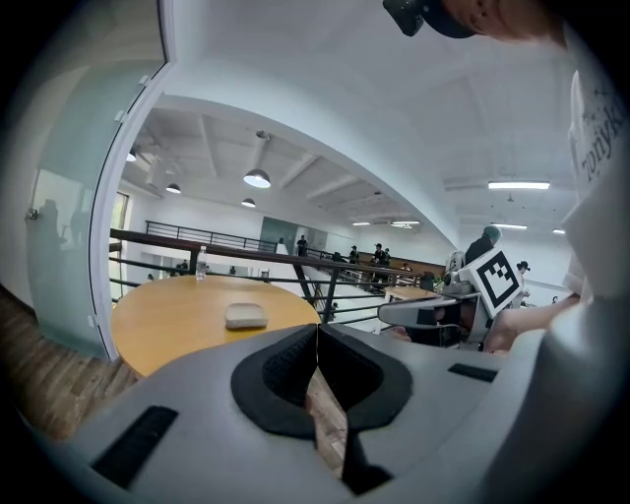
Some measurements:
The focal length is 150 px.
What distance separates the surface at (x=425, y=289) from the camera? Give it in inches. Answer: About 101.8 in.
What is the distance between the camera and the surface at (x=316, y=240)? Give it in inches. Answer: About 285.4 in.
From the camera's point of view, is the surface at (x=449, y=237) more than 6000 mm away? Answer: No.
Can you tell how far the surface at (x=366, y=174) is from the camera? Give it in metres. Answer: About 1.737 m.
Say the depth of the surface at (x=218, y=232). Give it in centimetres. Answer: About 546.6 cm.
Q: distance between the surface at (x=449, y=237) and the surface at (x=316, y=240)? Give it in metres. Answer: About 5.437 m.
